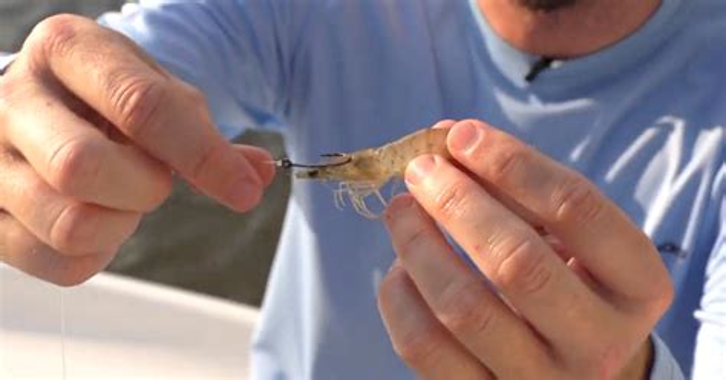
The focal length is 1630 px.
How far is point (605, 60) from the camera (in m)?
0.689
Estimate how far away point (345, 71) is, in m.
0.725
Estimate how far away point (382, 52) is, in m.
0.721
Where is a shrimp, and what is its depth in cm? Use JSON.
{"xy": [371, 167], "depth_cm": 55.6}
